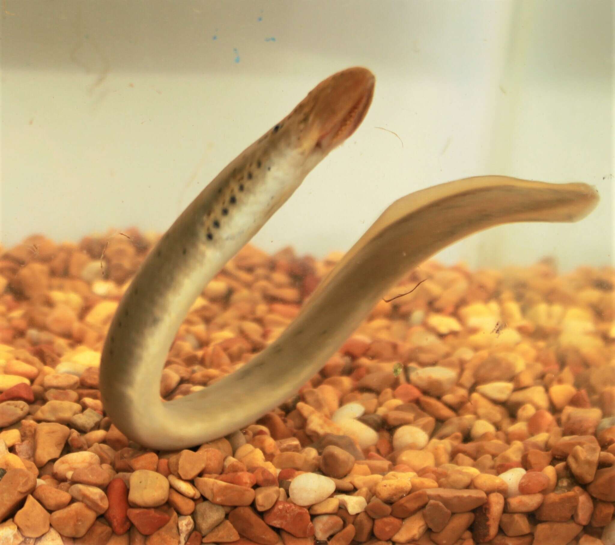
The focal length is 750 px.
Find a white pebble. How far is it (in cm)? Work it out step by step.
Location: (434, 380)
Edge pixels: (410, 379), (456, 380)
Span in pixels = √((456 - 410)² + (380 - 379)²) = 46 px
Physical span ≈ 1.3 cm
Depth = focal length × physical span / span in pixels = 750 × 1.3 / 46 = 21.2 cm
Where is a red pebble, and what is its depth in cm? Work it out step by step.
Location: (117, 506)
Edge pixels: (116, 478), (119, 534)
Span in pixels = √((119 - 116)² + (534 - 478)²) = 56 px
Physical span ≈ 1.2 cm
Depth = focal length × physical span / span in pixels = 750 × 1.2 / 56 = 16.1 cm
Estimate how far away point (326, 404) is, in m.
0.200
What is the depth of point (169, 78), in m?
0.233
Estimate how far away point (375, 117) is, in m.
0.233
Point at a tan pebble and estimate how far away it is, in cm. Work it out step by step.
Location: (458, 498)
Edge pixels: (427, 495), (485, 501)
Span in pixels = √((485 - 427)² + (501 - 495)²) = 58 px
Physical span ≈ 1.2 cm
Depth = focal length × physical span / span in pixels = 750 × 1.2 / 58 = 15.5 cm
